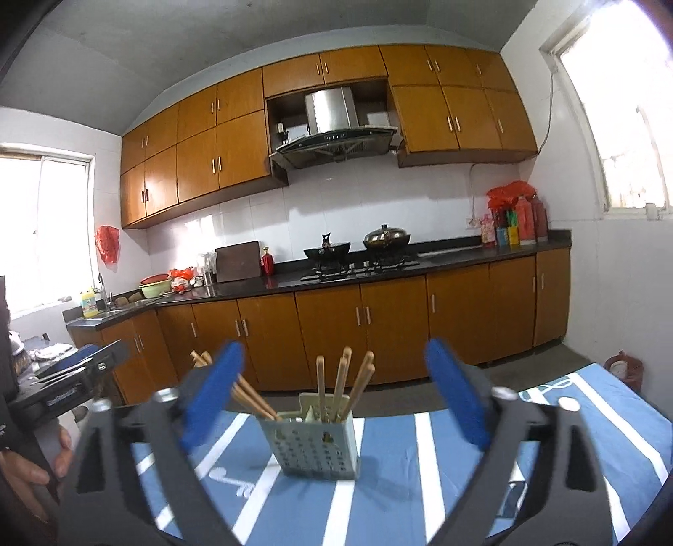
The spot at (282, 212) appears at a camera distance of 2.00 m.
The depth of the spot at (283, 165) is 1.78 m.
Comparing the spot at (299, 392) and the spot at (272, 264), the more distant object is the spot at (272, 264).
The depth at the spot at (193, 255) is 2.13 m.
The camera sees the spot at (212, 162) at a depth of 1.62 m.
The estimated distance from the spot at (283, 165) to the spot at (282, 212) is 0.39 m.
Judging by eye, the spot at (462, 300) is 1.39 m from the camera.
